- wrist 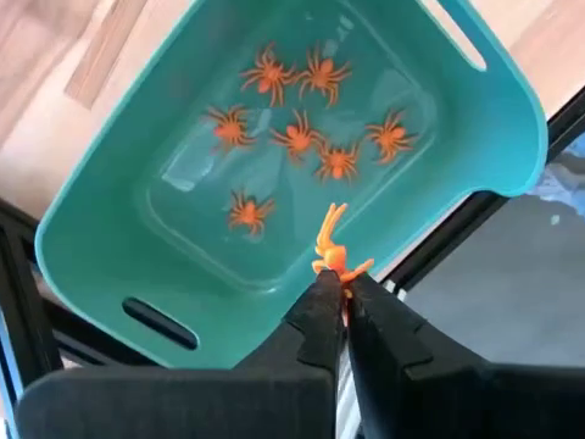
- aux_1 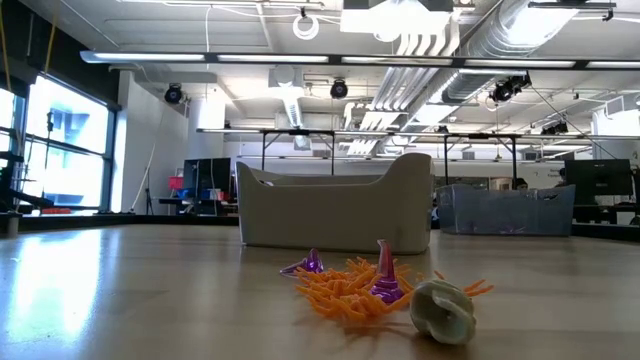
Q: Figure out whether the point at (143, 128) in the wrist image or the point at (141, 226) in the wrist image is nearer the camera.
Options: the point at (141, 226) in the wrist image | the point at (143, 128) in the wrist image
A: the point at (143, 128) in the wrist image
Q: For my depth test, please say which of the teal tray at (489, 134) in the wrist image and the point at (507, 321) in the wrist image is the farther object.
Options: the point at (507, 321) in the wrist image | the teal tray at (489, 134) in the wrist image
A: the point at (507, 321) in the wrist image
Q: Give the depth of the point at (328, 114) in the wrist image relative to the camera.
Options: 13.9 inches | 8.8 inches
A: 8.8 inches
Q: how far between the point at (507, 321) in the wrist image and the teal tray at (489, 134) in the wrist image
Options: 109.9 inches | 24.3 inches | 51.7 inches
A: 51.7 inches
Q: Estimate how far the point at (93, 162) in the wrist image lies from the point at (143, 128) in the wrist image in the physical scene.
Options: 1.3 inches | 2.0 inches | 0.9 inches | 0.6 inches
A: 1.3 inches
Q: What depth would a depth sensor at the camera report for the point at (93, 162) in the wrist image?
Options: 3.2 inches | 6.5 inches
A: 6.5 inches
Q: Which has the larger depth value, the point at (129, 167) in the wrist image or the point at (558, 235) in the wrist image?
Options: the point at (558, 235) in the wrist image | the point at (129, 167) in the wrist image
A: the point at (558, 235) in the wrist image
